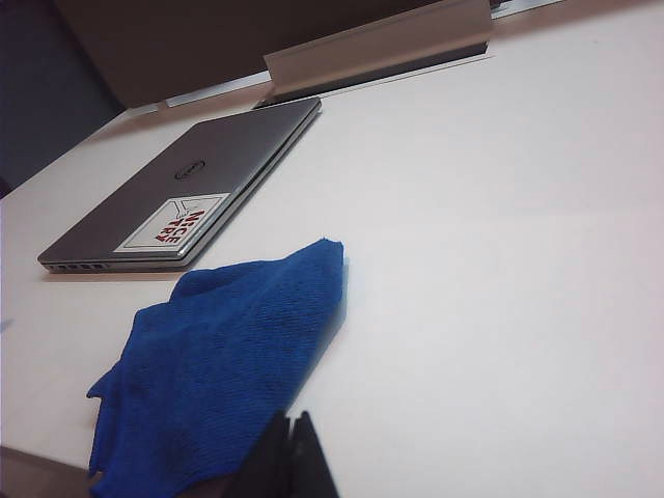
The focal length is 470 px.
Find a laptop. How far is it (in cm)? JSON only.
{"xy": [188, 187], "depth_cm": 54.1}
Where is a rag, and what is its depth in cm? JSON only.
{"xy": [219, 375], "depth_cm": 27.0}
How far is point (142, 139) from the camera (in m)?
0.88
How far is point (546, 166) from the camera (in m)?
0.36
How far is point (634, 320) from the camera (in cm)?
23.2
